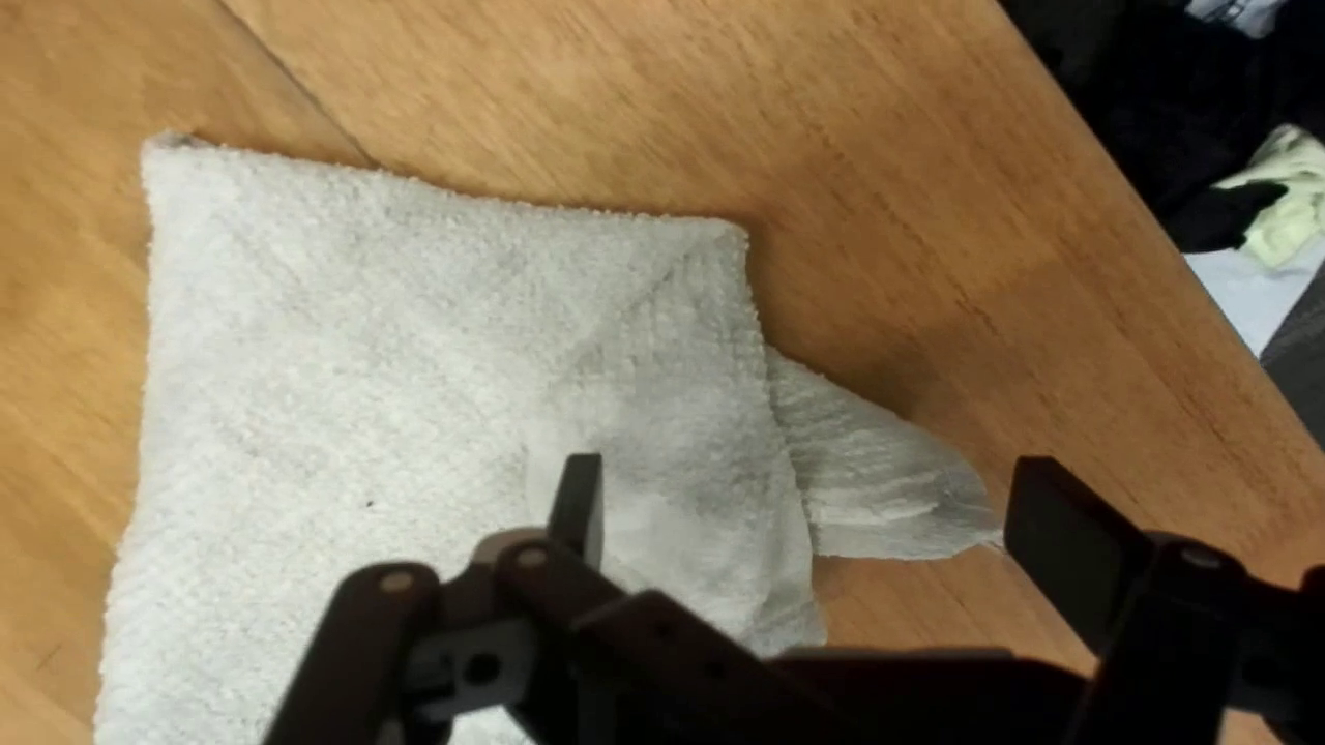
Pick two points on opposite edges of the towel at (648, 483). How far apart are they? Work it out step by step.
True size: about 22.8 cm
Edge pixels: (140, 441), (992, 512)
Size in the image = sqrt((992 - 140)^2 + (512 - 441)^2) = 855 px
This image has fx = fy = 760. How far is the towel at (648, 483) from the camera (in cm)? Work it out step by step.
Depth = focal length * true size / size in the image = 760 * 22.8 / 855 = 20.3 cm
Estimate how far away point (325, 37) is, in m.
0.197
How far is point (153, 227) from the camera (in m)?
0.199
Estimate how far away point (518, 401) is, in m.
0.212
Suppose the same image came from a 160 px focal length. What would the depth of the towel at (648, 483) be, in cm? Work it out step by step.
Depth = focal length * true size / size in the image = 160 * 22.8 / 855 = 4.3 cm
